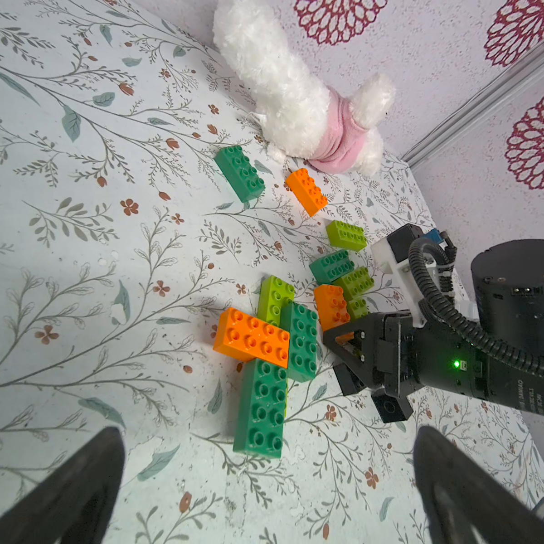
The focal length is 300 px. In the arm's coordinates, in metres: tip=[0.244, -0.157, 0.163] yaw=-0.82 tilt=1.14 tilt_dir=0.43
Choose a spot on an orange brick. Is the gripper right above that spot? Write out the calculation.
Orange brick: at (253, 336)
Going straight down, the gripper lands at: (138, 461)
Gap right in the image ≈ 0.064 m
Gap up in the image ≈ 0.084 m
Image right, in the arm's axes = (cos(yaw), sin(yaw)) = (cos(-0.82), sin(-0.82)) = (0.682, -0.731)
Image up, in the arm's axes = (-sin(yaw), cos(yaw)) = (0.731, 0.682)
Move = gap right × image right + gap up × image up = 0.064 × (0.682, -0.731) + 0.084 × (0.731, 0.682) = (0.105, 0.011) m
Target = tip + move = (0.244, -0.157) + (0.105, 0.011) = (0.349, -0.146) m
Length of the move = √(0.105² + 0.011²) = 0.106 m
Lined up (within 0.02 m)? 0.106 ≥ 0.02, so no
